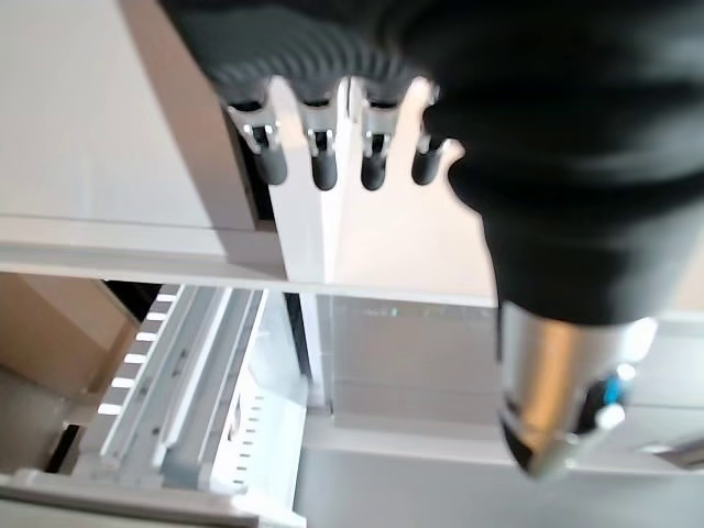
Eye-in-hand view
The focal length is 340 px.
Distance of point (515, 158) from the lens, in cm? Roughly 5.6 centimetres
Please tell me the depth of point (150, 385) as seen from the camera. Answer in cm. Roughly 38.5 centimetres
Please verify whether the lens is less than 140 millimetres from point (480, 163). Yes
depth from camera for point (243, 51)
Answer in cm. Roughly 7.3 centimetres
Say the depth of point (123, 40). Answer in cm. Roughly 20.4 centimetres
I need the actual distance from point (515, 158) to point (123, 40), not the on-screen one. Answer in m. Roughly 0.255 metres
